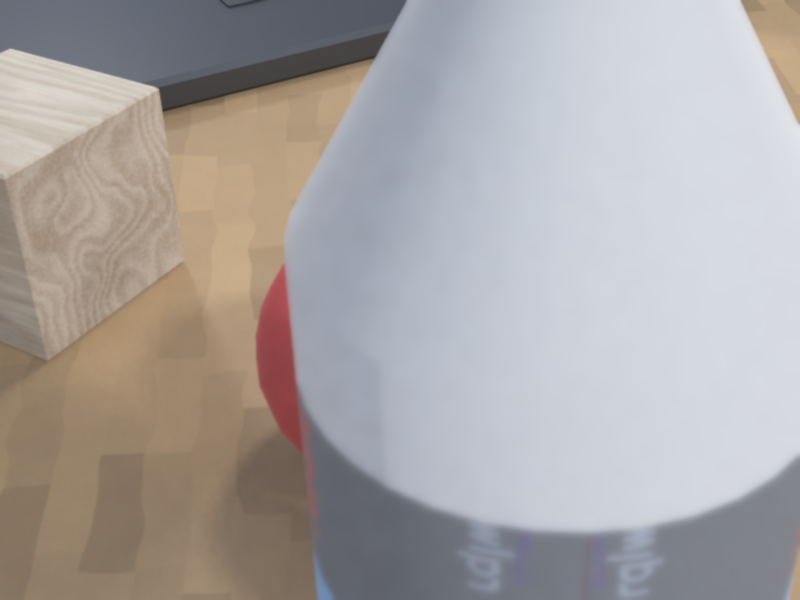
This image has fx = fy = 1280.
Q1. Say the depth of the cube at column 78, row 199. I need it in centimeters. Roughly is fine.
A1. Around 31 centimeters

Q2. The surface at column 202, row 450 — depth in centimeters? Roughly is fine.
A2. Around 29 centimeters

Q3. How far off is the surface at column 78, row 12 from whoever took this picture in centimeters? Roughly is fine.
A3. Around 48 centimeters

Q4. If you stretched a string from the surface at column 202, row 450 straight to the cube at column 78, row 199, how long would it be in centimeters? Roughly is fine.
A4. Around 7 centimeters

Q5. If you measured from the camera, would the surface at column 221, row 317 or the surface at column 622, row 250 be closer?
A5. The surface at column 622, row 250

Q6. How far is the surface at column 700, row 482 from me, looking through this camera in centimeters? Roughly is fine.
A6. Around 13 centimeters

